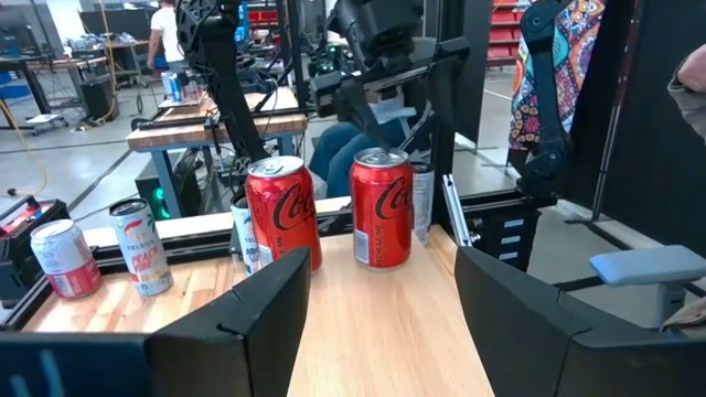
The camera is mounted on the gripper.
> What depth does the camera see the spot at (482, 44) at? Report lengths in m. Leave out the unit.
3.31
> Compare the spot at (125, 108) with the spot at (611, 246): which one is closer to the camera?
spot at (611, 246)
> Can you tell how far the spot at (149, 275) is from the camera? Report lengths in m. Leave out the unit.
0.58
